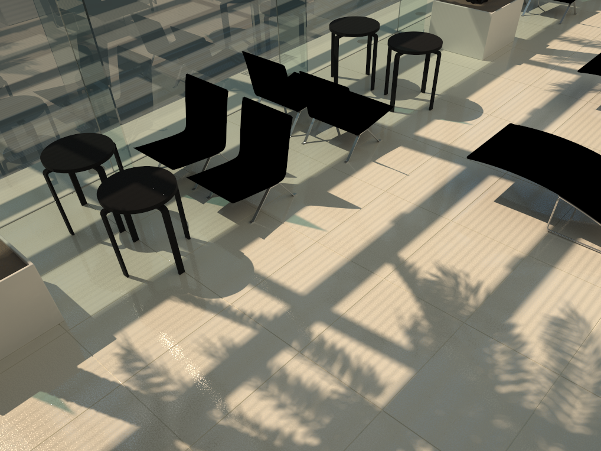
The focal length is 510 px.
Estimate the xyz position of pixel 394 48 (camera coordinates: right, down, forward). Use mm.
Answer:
(1152, -2135, 6849)

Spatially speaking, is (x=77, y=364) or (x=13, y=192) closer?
(x=77, y=364)

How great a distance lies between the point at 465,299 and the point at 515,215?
1.40 meters

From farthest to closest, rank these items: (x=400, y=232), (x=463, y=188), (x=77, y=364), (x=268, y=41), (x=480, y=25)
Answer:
(x=480, y=25) → (x=268, y=41) → (x=463, y=188) → (x=400, y=232) → (x=77, y=364)

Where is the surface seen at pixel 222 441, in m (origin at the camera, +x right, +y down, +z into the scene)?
(-0.55, 1.49, 3.40)

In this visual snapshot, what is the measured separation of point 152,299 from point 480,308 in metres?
2.87

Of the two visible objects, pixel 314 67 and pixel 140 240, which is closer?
pixel 140 240

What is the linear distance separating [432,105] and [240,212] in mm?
3230

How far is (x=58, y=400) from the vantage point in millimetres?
3720

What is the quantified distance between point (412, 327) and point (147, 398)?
2183mm

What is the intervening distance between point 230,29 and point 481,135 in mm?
3338

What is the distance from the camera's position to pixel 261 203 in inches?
213

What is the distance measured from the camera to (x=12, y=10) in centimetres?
496

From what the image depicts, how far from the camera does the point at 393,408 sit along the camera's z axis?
3.57 metres

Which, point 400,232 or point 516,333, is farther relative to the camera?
point 400,232

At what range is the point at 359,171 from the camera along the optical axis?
6.11 metres

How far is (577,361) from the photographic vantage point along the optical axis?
3.85 meters

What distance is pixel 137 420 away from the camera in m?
3.56

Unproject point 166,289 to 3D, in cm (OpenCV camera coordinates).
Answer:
(-122, 58, 465)

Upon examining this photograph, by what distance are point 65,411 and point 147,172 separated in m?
2.17

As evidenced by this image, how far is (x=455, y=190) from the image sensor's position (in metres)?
5.74

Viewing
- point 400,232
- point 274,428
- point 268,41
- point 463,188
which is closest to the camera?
point 274,428

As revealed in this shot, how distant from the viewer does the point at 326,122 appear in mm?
6375
